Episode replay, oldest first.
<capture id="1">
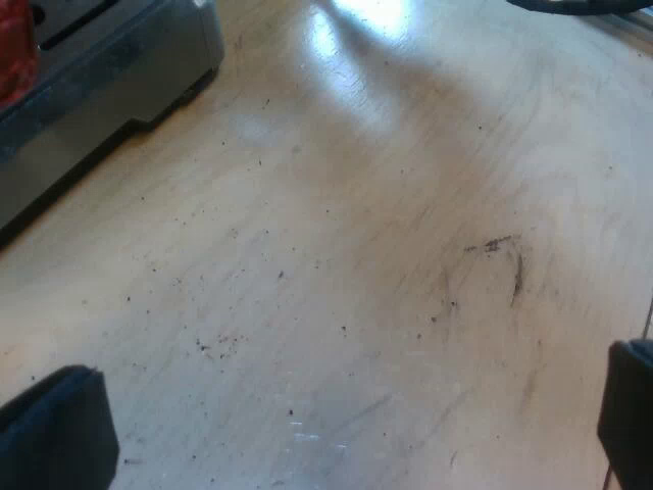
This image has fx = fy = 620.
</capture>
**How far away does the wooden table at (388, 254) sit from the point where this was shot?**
314 mm

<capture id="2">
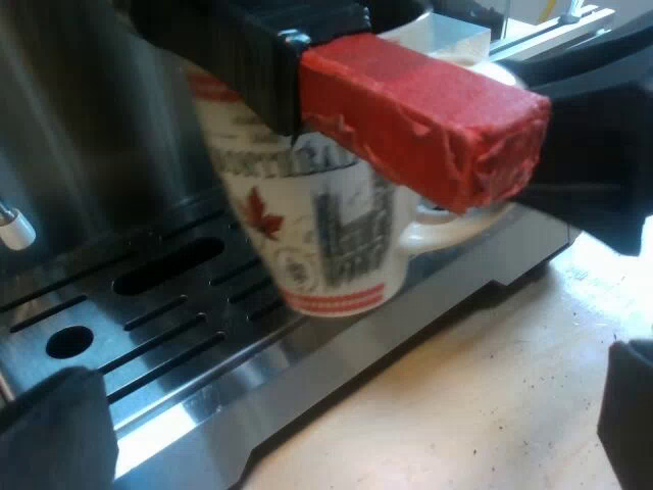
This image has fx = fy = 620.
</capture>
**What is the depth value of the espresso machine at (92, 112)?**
281 mm

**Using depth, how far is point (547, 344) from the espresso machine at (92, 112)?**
244 mm

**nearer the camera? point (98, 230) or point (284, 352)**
point (284, 352)

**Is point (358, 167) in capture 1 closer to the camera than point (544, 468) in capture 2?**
no

